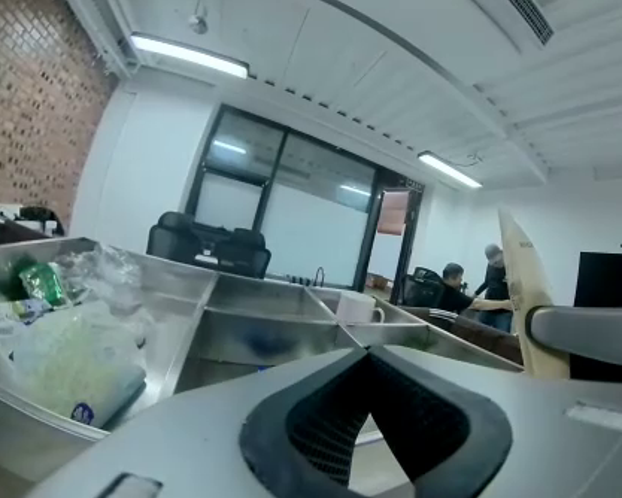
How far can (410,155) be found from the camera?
297.7 cm

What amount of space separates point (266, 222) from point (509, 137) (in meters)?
3.11

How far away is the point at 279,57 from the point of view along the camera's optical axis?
6.060 ft

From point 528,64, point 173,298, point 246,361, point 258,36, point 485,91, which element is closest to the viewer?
point 246,361

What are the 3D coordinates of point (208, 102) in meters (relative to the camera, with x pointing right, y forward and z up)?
(-1.324, 2.372, 1.729)

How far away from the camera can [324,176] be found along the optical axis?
3.17 metres

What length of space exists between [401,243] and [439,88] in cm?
255.6

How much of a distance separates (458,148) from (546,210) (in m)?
1.56

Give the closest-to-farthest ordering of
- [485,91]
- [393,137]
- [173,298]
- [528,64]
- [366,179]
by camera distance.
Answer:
[173,298] < [528,64] < [485,91] < [393,137] < [366,179]

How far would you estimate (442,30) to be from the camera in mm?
790

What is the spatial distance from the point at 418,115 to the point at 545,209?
2.24m

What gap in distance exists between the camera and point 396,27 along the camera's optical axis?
35.53 inches

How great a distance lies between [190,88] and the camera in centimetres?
227.9

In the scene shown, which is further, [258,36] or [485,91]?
[258,36]

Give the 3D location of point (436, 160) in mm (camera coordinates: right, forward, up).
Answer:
(1406, 2170, 1011)

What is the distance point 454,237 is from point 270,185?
10.437ft

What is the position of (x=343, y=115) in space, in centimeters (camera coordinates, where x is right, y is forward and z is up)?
(38.2, 264.5, 176.5)

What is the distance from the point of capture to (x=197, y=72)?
2.14m

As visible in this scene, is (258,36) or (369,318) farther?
(258,36)

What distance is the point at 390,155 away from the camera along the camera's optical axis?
3008mm

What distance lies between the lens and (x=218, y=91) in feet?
7.78

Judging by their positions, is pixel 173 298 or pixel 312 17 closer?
pixel 173 298

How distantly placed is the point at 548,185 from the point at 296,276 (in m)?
3.88
